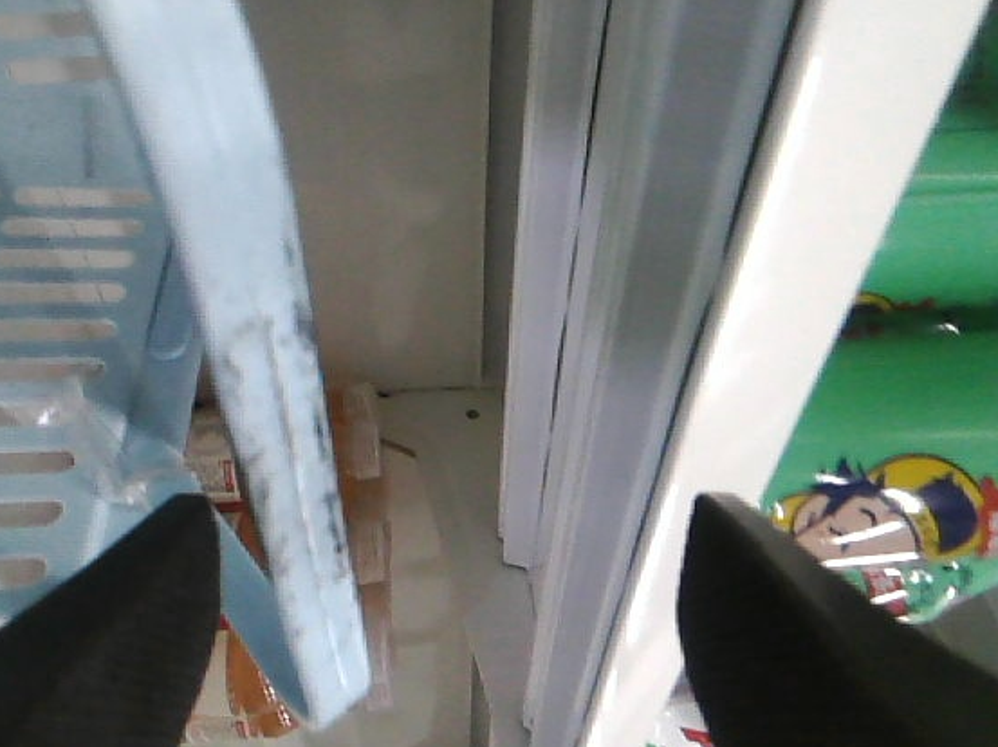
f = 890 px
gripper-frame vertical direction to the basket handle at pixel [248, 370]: Up.
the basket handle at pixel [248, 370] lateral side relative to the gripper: Left.
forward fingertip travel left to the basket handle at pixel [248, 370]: 1.0cm.
